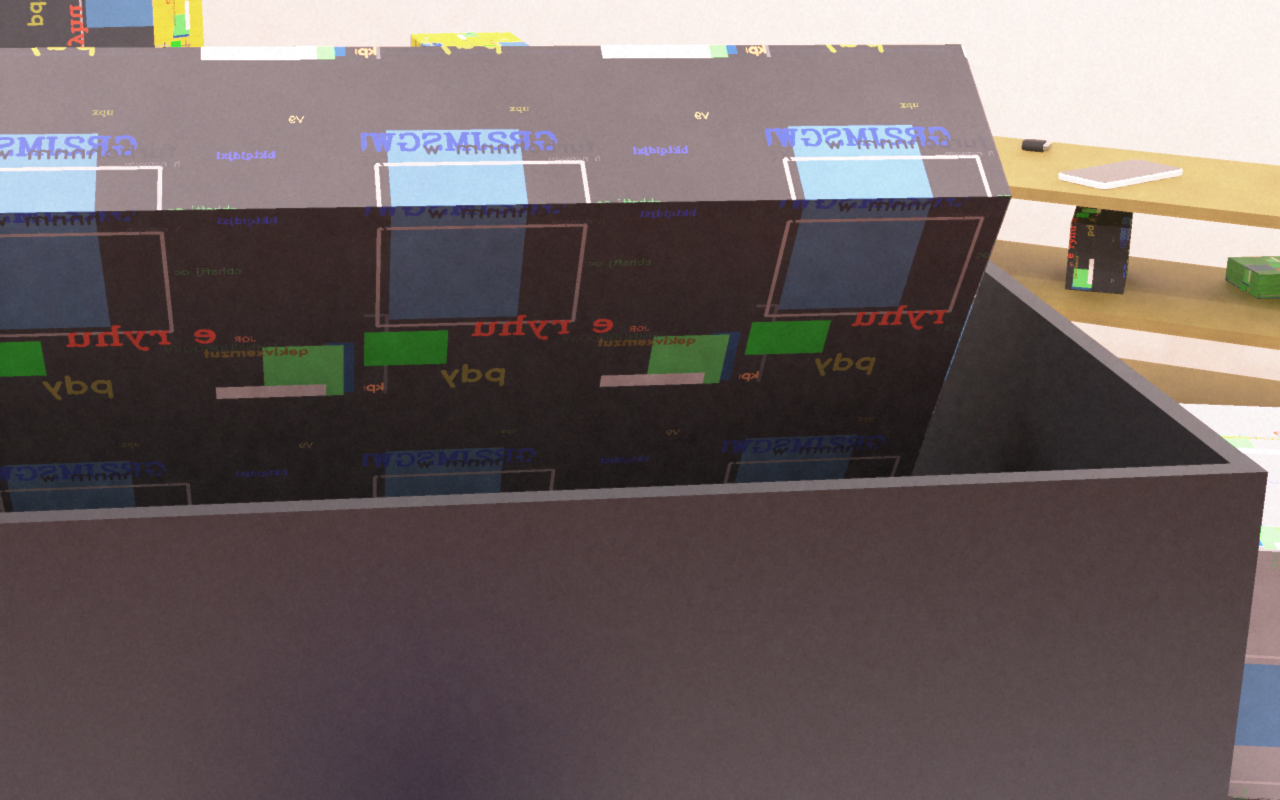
What's the distance between the point at 626,71 and the point at 449,155? Give it in m.
0.057

whats closer to the camera the point at 626,71 or the point at 544,647
point at 544,647

So how far away from us is the point at 606,746 in this picture? Give it in m.
0.463

From this vantage point, how far off is the point at 979,664? Give it in m.
0.472

What's the distance to the point at 1035,527 from the camera position? Give it in m.
0.463

How far is the point at 449,155 from where the picture was taken? Give it in m.
0.515

Give me the range from the camera to the point at 1103,314. Give it in m.
2.336

